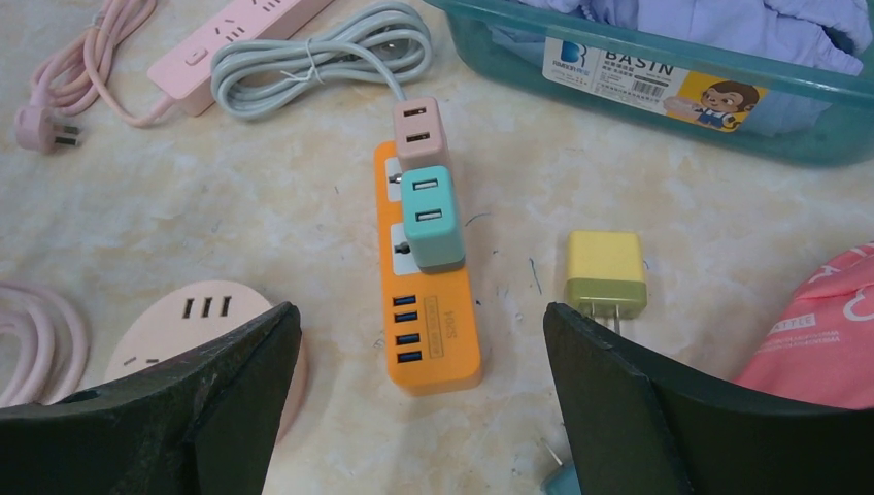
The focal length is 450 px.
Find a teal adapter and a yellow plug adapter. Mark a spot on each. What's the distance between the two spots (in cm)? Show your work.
Teal adapter: at (432, 226), depth ≈ 21.0 cm
Yellow plug adapter: at (605, 286), depth ≈ 23.7 cm
Offset in the image plane ≈ 9.7 cm
Depth offset = 23.7 - 21.0 = 2.7 cm
Distance = sqrt(offset in the image plane^2 + depth offset^2) = sqrt(9.7^2 + 2.7^2) = 10.1 cm
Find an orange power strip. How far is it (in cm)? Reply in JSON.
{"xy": [432, 342], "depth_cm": 23.2}
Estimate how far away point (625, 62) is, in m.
0.261
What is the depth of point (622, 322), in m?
0.254
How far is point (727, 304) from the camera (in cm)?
25.1
